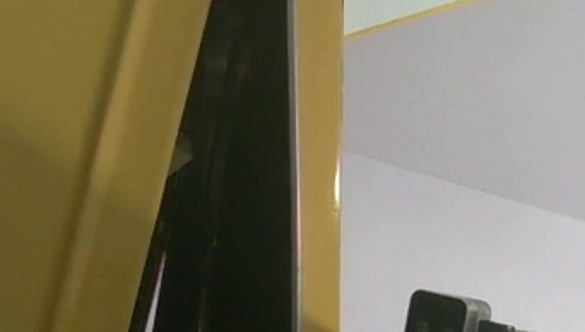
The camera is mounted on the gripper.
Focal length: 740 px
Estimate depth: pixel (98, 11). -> The camera is 13.6 cm from pixel (98, 11).
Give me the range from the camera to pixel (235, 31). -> 15.0 cm or so.
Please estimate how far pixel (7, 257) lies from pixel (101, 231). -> It's about 1.6 cm.
